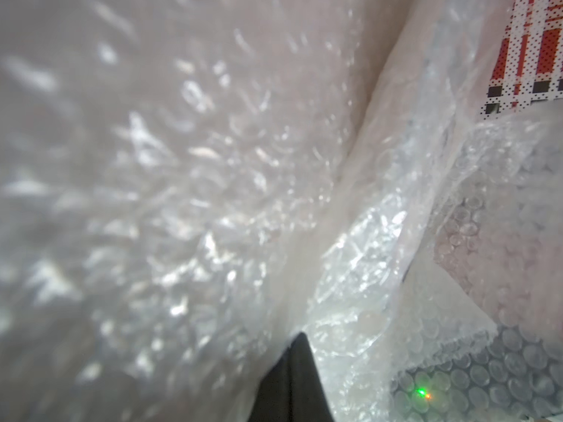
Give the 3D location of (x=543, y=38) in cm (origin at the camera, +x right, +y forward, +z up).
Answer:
(47.1, 43.3, 29.1)

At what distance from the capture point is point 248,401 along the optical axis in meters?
0.081

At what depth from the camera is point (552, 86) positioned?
1.435ft

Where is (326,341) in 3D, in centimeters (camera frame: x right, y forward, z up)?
(2.0, 11.4, -5.5)

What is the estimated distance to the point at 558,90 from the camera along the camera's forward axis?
0.434m

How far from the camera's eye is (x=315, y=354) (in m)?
0.111

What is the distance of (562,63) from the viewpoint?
42.5 centimetres

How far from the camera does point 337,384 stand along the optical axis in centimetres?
12.8

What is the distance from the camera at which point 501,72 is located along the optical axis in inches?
18.76

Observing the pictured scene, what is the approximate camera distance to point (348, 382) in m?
0.134

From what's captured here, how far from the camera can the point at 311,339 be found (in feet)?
0.354
